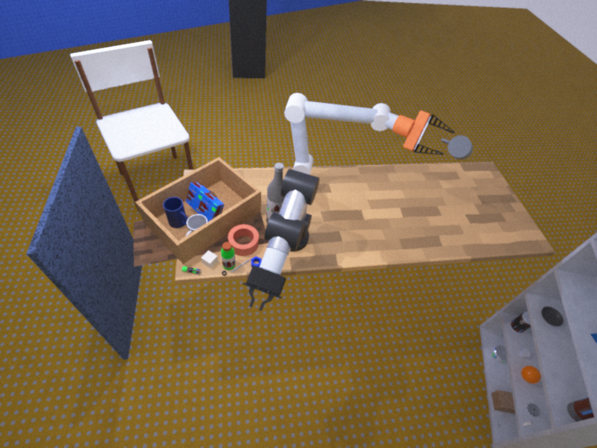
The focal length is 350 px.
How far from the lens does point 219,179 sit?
155.2 cm

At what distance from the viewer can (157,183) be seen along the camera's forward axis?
8.144ft

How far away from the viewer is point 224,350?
181.7 cm

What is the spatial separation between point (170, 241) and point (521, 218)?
149.3 cm

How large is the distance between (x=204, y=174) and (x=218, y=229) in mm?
279

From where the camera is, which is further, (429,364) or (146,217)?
(429,364)

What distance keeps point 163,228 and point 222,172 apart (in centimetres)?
38.9

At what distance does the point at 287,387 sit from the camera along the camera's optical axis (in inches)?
68.29

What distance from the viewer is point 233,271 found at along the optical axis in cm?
128.3

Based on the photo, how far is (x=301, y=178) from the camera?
1154 millimetres

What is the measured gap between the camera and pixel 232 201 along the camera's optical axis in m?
1.491

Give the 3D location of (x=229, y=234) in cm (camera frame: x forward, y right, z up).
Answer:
(132.8, -25.9, -4.1)

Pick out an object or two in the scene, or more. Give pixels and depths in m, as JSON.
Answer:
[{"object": "block", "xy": [209, 259], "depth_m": 1.266}, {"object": "mug", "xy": [175, 216], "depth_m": 1.323}, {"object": "bottle", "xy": [227, 256], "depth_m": 1.220}]

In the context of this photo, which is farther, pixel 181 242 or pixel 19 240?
pixel 19 240

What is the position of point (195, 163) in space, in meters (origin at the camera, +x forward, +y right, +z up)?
(2.642, -0.765, 0.454)

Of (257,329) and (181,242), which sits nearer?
(181,242)

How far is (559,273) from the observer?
1495 mm

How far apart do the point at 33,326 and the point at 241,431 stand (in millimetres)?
1182
